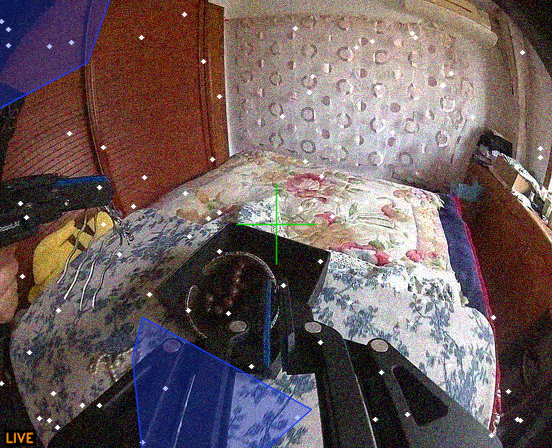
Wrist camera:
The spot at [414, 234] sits 0.752 metres from the camera.
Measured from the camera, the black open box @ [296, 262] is 0.229 metres away.
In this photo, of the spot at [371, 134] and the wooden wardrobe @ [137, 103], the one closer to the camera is the wooden wardrobe @ [137, 103].
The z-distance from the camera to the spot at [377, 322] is 0.199 metres.
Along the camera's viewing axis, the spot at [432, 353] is 0.154 metres out.
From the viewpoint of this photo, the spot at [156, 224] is 0.351 metres away.
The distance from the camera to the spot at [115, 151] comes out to 0.667 metres.
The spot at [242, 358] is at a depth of 0.067 metres.
